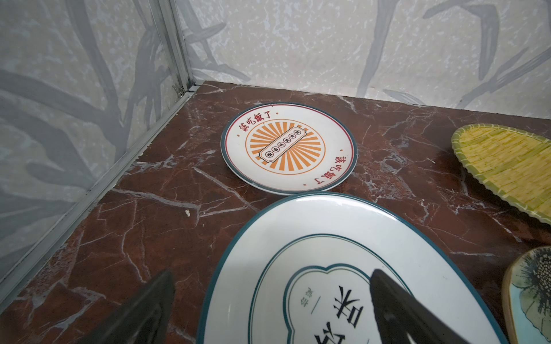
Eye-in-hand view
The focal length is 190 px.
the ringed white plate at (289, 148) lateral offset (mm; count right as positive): 24
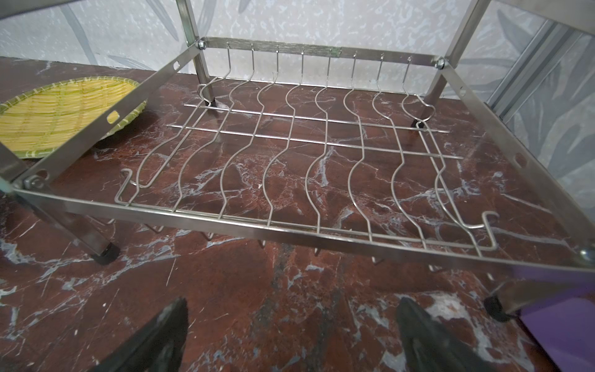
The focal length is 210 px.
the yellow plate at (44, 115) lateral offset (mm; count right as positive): -325
